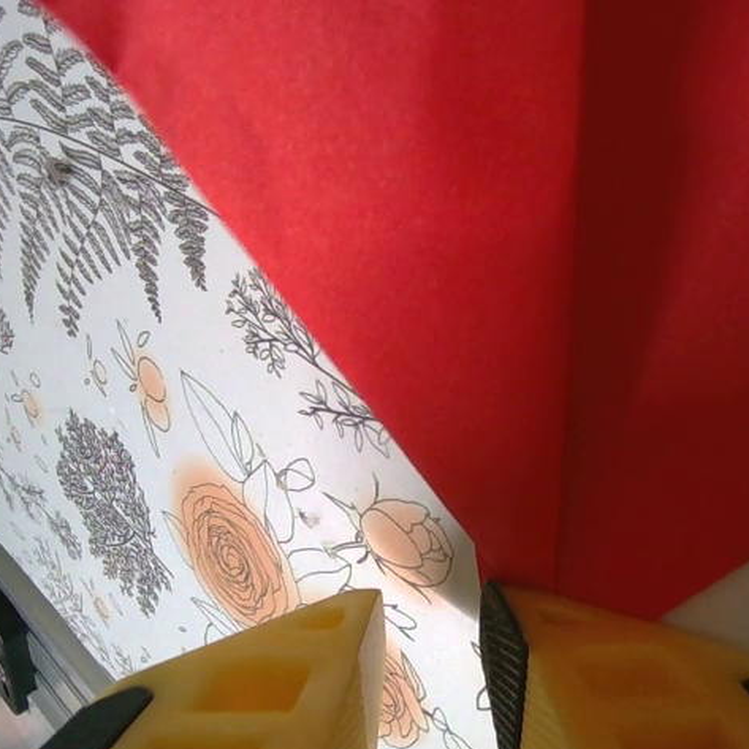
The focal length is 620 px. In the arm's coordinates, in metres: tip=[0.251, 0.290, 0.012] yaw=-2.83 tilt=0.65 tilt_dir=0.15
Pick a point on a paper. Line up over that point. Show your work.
Paper: pixel (640, 238)
Where the gripper would land: (462, 599)
Offset right in the image ≈ 0.023 m
Offset up in the image ≈ 0.057 m
Image right, in the arm's axes = (cos(yaw), sin(yaw)) = (cos(-2.83), sin(-2.83)) = (-0.952, -0.307)
Image up, in the arm's axes = (-sin(yaw), cos(yaw)) = (0.307, -0.952)
Move = offset right × image right + offset up × image up = 0.023 × (-0.952, -0.307) + 0.057 × (0.307, -0.952) = (-0.004, -0.061) m
Target = tip + move = (0.251, 0.290) + (-0.004, -0.061) = (0.247, 0.229) m
Distance to move = √((-0.004)² + (-0.061)²) = 0.061 m
Lined up already (within 0.02 m)? 0.061 ≥ 0.02, so no
